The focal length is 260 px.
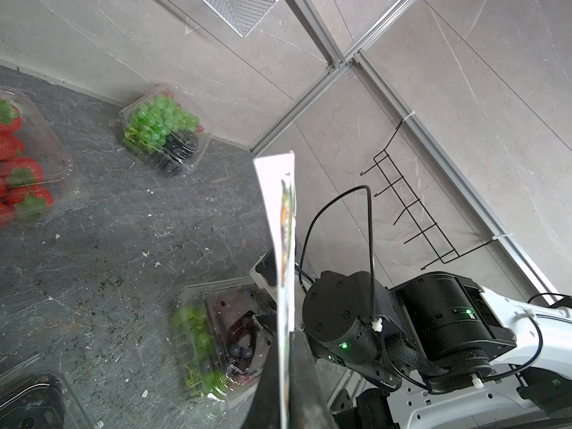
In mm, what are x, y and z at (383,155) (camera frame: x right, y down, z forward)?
(302, -173, 784)

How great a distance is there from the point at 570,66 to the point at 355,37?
1.740 feet

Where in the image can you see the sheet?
(282, 223)

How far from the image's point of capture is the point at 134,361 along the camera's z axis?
333 millimetres

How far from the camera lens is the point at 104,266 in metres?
0.363

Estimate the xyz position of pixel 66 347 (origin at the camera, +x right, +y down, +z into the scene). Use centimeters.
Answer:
(-24.3, 13.8, 29.2)

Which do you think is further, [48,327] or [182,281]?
[182,281]

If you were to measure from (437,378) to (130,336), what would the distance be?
0.358m

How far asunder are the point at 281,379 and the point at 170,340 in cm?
37.6

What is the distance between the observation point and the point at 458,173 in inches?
26.34

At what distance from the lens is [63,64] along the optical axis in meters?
0.462

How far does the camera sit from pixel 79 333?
307mm

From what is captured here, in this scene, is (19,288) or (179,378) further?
(179,378)

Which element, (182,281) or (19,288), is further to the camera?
(182,281)

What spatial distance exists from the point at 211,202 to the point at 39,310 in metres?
0.359

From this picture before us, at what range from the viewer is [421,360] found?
231mm

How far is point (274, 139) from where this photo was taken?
37.98 inches

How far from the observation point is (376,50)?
80.0cm
